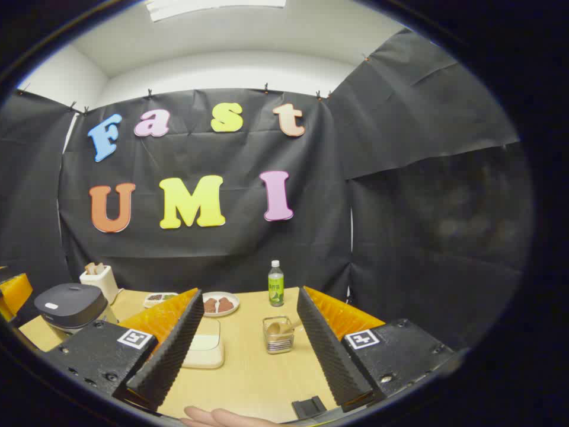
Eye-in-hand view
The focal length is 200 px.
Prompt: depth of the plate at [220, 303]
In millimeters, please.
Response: 673 mm

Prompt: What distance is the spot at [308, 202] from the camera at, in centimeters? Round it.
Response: 110 cm

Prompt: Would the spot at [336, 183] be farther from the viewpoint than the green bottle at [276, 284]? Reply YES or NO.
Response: YES

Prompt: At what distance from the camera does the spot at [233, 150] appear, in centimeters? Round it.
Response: 103 cm

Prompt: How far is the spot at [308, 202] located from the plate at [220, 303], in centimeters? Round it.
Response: 77 cm

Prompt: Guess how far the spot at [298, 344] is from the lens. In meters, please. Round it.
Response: 0.43 m

